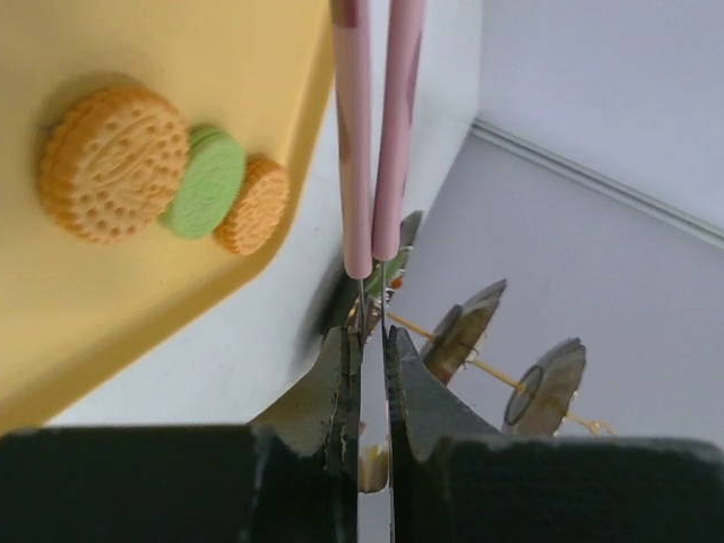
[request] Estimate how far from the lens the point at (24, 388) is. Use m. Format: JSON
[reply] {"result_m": 0.165}
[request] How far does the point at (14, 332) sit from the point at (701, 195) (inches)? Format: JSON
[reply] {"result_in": 37.9}
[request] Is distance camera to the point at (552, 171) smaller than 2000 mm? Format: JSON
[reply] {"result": true}
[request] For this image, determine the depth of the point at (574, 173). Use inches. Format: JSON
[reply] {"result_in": 37.8}
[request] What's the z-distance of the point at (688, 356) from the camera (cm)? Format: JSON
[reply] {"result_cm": 90.2}
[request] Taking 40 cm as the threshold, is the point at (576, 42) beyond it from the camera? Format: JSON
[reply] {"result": true}
